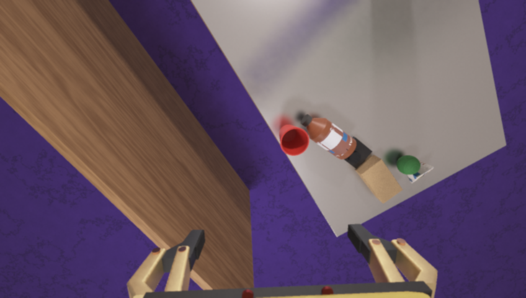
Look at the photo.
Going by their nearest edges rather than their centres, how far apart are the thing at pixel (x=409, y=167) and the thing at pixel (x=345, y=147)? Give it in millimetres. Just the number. 166
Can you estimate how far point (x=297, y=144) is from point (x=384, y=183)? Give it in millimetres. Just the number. 292
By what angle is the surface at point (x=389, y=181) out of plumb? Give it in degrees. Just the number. 90
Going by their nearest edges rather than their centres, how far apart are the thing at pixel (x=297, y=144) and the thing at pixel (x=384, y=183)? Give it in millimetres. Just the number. 205
